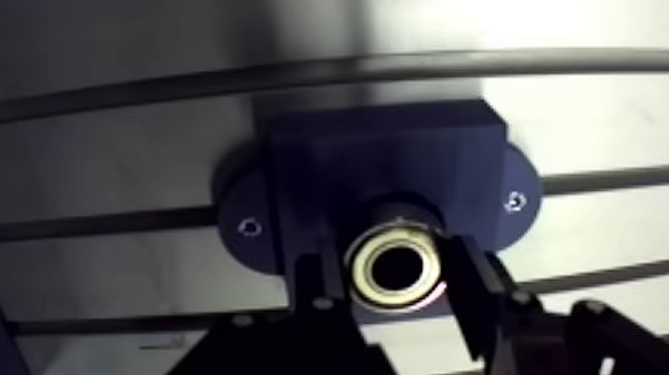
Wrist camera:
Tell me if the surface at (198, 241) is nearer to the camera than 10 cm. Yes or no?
No

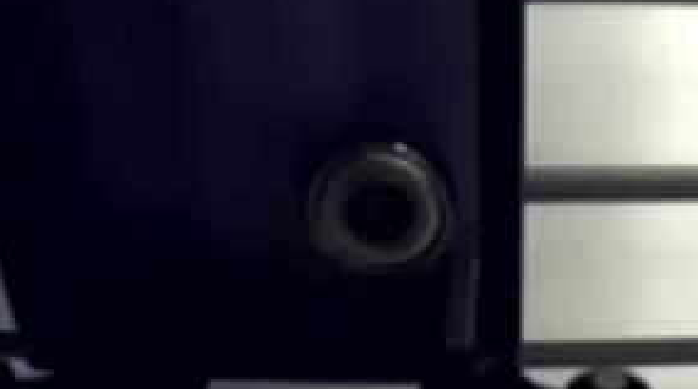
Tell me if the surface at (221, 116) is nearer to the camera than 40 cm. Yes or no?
Yes

